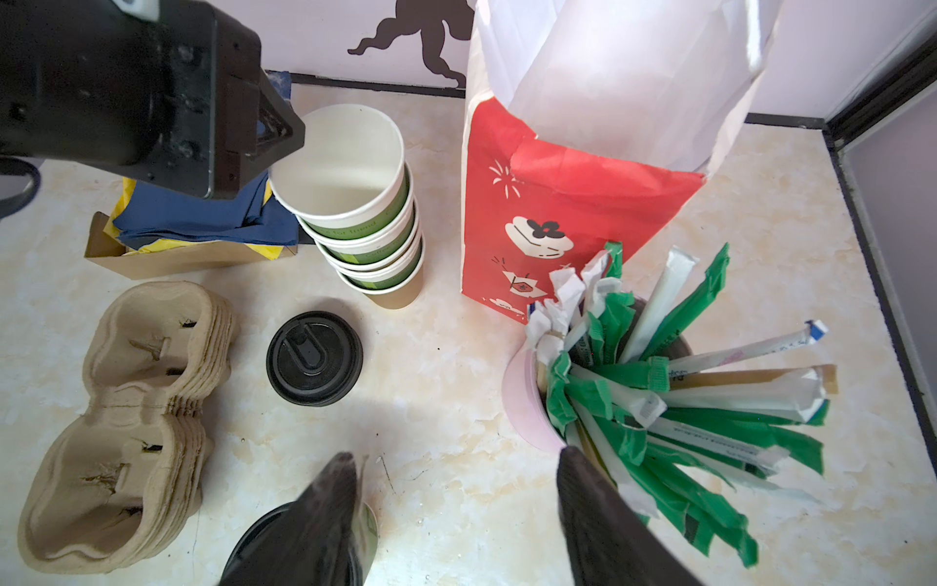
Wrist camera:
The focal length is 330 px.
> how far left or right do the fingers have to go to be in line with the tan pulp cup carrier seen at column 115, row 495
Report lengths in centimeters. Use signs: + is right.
-29.6
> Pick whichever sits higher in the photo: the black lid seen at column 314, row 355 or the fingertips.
the black lid seen at column 314, row 355
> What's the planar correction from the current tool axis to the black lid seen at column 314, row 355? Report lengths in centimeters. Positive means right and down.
-13.5, 12.2
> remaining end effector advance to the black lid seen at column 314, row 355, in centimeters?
19.6
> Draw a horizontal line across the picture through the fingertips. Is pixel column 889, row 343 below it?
no
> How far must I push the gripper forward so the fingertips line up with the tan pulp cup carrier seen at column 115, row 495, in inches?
4.6
